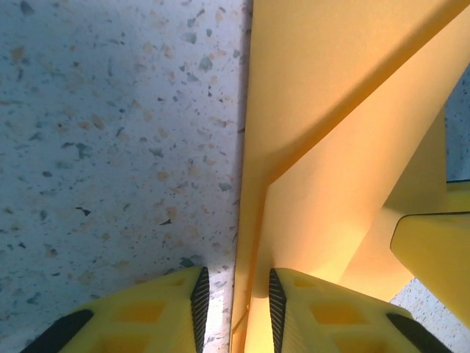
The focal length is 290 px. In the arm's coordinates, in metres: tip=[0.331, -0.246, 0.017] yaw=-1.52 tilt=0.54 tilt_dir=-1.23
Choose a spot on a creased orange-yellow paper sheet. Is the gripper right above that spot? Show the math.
Creased orange-yellow paper sheet: pixel (353, 79)
Spot straight below the gripper: (229, 270)
Offset right in the picture ~ 0.043 m
Offset up in the picture ~ 0.063 m
Picture right, in the arm's axes = (cos(yaw), sin(yaw)) = (cos(-1.52), sin(-1.52)) = (0.051, -0.999)
Picture up, in the arm's axes = (-sin(yaw), cos(yaw)) = (0.999, 0.051)
Move = offset right * picture right + offset up * picture up = 0.043 * (0.051, -0.999) + 0.063 * (0.999, 0.051) = (0.065, -0.040) m
Goal = tip + move = (0.331, -0.246) + (0.065, -0.040) = (0.396, -0.286) m
Distance to move = sqrt(0.065**2 + (-0.040)**2) = 0.076 m
Lined up (within 0.02 m)? 0.076 >= 0.02, so no
